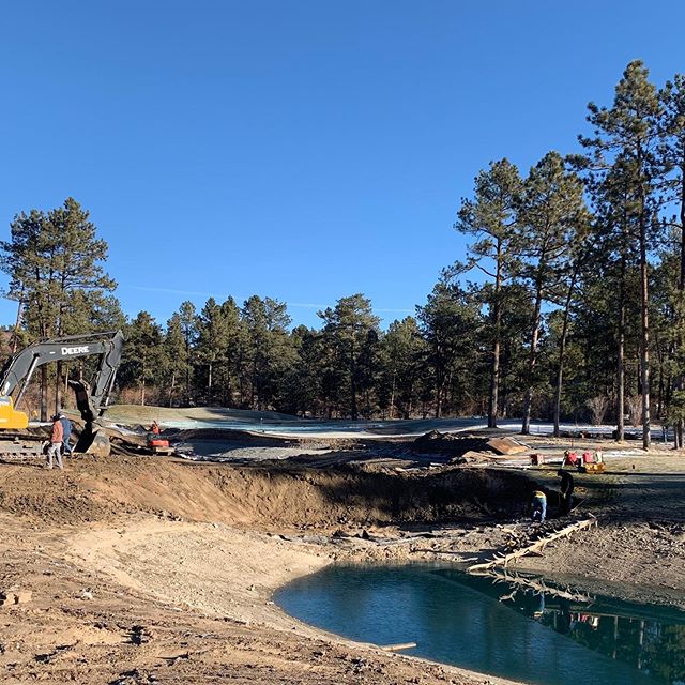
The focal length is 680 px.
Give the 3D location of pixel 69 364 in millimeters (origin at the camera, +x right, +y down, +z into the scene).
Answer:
(-25478, 2044, 62938)

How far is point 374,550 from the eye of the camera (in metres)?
20.0

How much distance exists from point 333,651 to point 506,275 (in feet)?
112

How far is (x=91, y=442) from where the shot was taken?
24.9m

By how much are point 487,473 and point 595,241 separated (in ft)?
47.7

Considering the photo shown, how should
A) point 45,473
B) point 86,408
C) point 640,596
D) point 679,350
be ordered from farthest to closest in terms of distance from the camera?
point 679,350, point 86,408, point 45,473, point 640,596

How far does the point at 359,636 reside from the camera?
13.7 m

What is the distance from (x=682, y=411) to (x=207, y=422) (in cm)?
4928

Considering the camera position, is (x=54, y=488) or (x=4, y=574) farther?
(x=54, y=488)

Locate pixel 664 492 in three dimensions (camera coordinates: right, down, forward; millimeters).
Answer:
(11003, 5144, 23109)

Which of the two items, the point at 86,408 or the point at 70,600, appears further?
the point at 86,408

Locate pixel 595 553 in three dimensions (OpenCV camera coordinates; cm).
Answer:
(719, 600, 1919)

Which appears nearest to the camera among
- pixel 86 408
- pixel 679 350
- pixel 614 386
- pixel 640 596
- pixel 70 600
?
pixel 70 600

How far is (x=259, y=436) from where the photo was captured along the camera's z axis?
4641cm

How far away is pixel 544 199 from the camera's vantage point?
37.7 m

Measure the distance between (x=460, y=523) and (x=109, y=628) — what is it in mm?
17103

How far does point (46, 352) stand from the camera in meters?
22.9

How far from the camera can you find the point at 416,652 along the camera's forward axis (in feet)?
42.0

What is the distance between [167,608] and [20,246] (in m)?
44.1

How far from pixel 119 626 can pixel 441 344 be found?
62779 mm

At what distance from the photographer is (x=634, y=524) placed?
2070cm

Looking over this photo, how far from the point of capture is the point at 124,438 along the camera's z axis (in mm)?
33406

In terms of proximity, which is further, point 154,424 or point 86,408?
point 154,424
